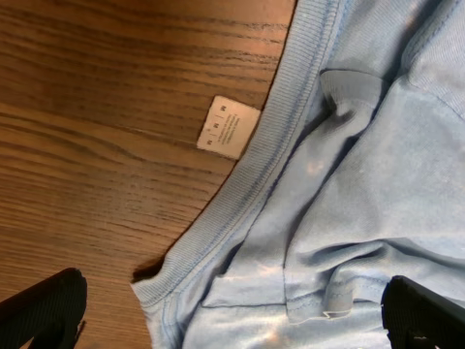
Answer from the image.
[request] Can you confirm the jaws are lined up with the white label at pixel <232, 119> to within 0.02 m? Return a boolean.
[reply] false
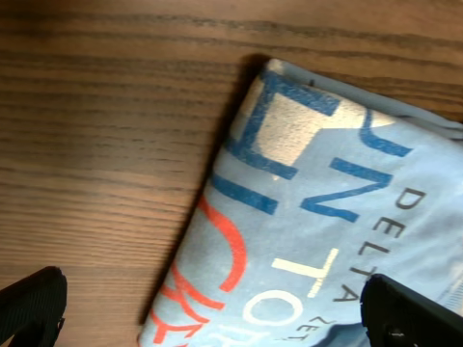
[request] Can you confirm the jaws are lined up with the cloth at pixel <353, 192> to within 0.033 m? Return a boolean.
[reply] false
